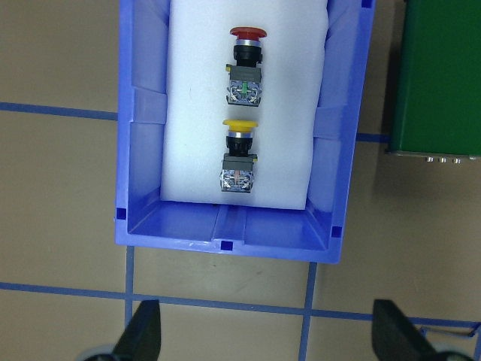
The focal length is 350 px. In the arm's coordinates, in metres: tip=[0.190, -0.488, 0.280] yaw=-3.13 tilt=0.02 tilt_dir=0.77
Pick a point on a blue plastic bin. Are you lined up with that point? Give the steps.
Blue plastic bin: at (308, 235)
Spot straight below the gripper: (257, 204)
Offset right in the image ≈ 0.048 m
Offset up in the image ≈ -0.019 m
Image right, in the arm's axes = (cos(yaw), sin(yaw)) = (cos(-3.13), sin(-3.13)) = (-1.000, -0.012)
Image up, in the arm's axes = (-sin(yaw), cos(yaw)) = (0.012, -1.000)
Move = offset right × image right + offset up × image up = 0.048 × (-1.000, -0.012) + (-0.019) × (0.012, -1.000) = (-0.048, 0.018) m
Goal = tip + move = (0.190, -0.488) + (-0.048, 0.018) = (0.142, -0.470) m
Distance to move = √((-0.048)² + 0.018²) = 0.051 m
Lined up (within 0.02 m)? 0.051 ≥ 0.02, so no
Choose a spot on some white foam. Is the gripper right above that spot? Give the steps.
White foam: at (201, 41)
Spot straight below the gripper: (257, 204)
Offset right in the image ≈ -0.059 m
Offset up in the image ≈ 0.184 m
Image right, in the arm's axes = (cos(yaw), sin(yaw)) = (cos(-3.13), sin(-3.13)) = (-1.000, -0.012)
Image up, in the arm's axes = (-sin(yaw), cos(yaw)) = (0.012, -1.000)
Move = offset right × image right + offset up × image up = -0.059 × (-1.000, -0.012) + 0.184 × (0.012, -1.000) = (0.061, -0.183) m
Goal = tip + move = (0.190, -0.488) + (0.061, -0.183) = (0.251, -0.671) m
Distance to move = √(0.061² + (-0.183)²) = 0.193 m
Lined up (within 0.02 m)? 0.193 ≥ 0.02, so no
